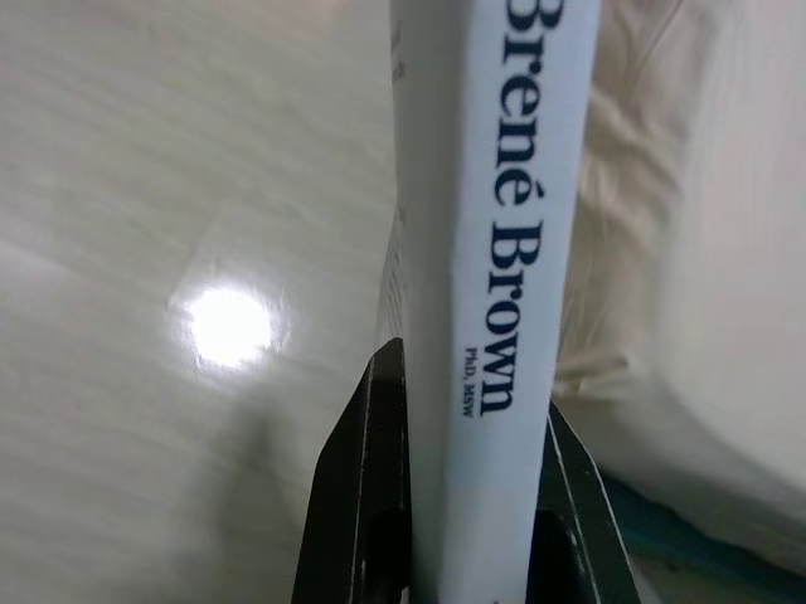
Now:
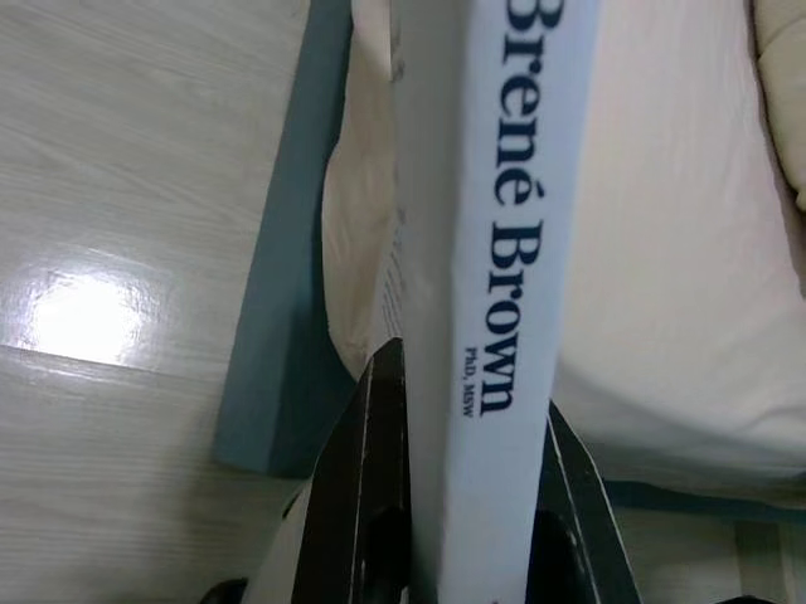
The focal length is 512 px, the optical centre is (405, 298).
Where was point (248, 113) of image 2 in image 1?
hidden
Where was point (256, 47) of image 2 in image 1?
hidden
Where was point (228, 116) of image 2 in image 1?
hidden
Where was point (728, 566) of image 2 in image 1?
out of view
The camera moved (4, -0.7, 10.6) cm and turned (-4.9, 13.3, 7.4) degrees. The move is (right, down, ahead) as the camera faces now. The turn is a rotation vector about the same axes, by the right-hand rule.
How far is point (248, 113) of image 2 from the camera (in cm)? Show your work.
Match in image 1: hidden, so can't triangulate
Estimated depth ≈ 58.1 cm
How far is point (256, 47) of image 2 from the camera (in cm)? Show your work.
Match in image 1: hidden, so can't triangulate
Estimated depth ≈ 61.7 cm
